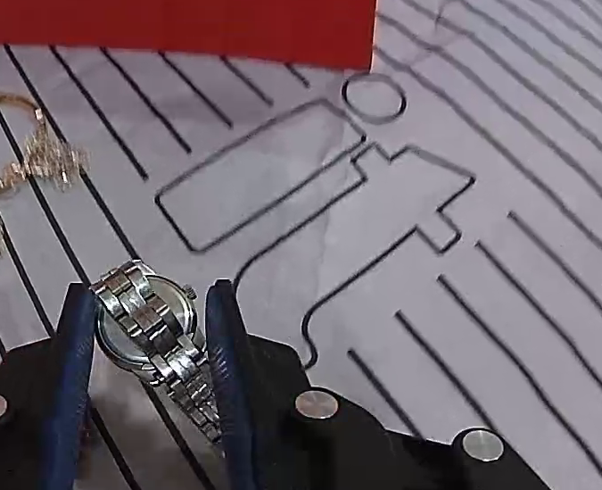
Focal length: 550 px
What's the depth to pixel (511, 132) (inches)? Answer in JSON. -> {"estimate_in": 8.0}
Pixel (147, 373) from pixel (38, 86), distance (inches)? Answer in JSON. -> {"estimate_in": 6.2}
Give the depth of pixel (147, 373) relative to the camera. [inches] Answer in JSON. -> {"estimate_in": 4.8}
Which one is more in the foreground, pixel (5, 426) or pixel (184, 7)? Answer in JSON. -> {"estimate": "pixel (5, 426)"}
